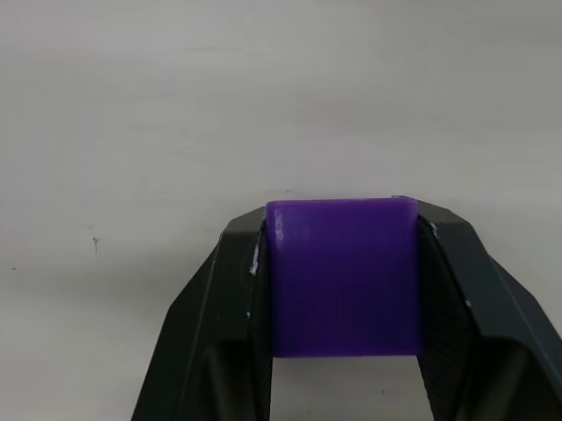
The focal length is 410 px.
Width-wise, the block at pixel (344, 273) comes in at 1.1 in.
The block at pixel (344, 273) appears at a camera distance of 3.1 in.
